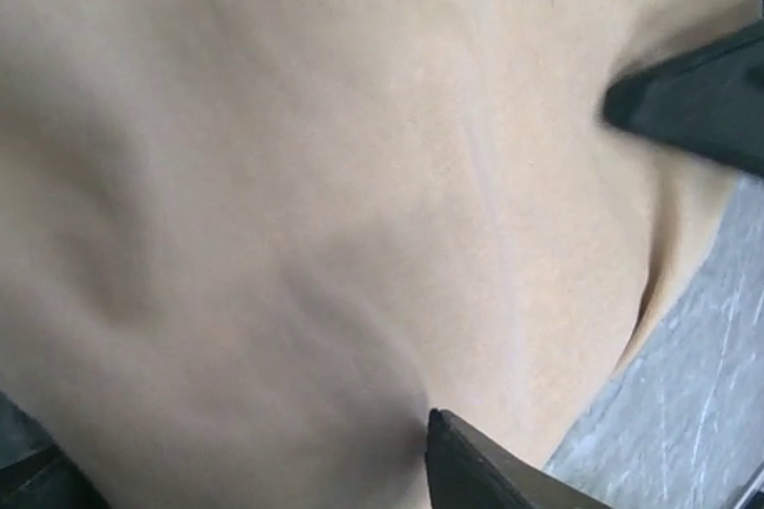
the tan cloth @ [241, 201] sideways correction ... 8 millimetres to the left
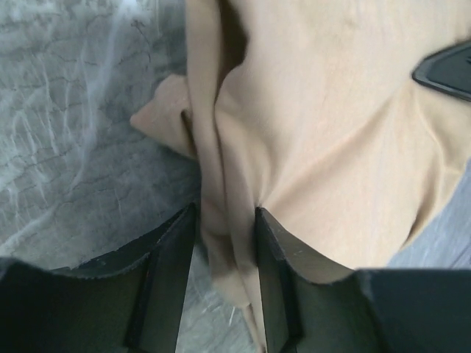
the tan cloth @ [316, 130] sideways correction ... 51 millimetres to the right
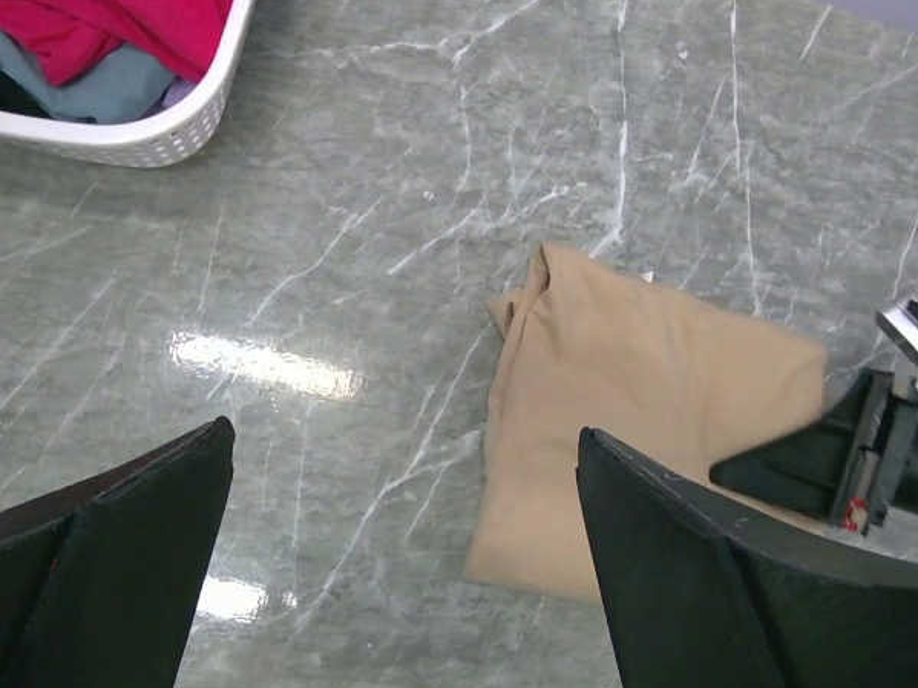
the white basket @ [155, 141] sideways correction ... 160 millimetres to the left
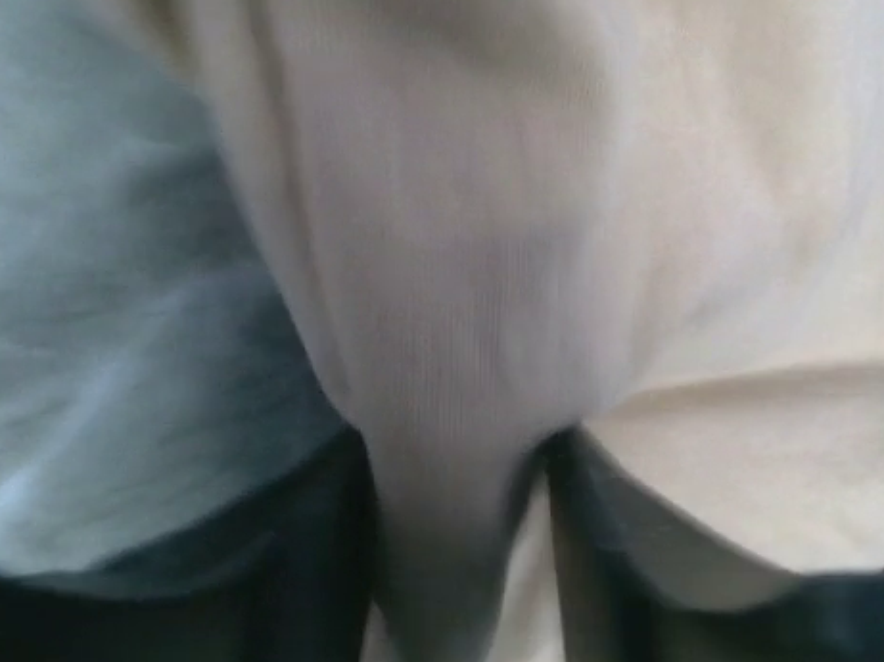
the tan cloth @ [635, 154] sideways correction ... 30 millimetres to the right
